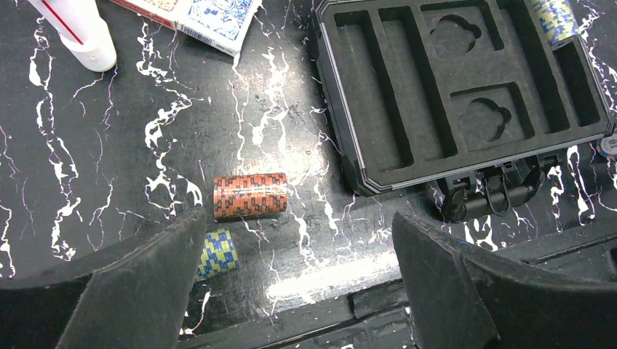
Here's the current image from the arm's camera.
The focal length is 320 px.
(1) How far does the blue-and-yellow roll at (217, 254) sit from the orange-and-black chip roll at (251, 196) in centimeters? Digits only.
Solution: 5.9
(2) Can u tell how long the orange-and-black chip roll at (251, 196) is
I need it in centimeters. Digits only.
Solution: 6.7
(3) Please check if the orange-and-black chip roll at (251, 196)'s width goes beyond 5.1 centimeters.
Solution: no
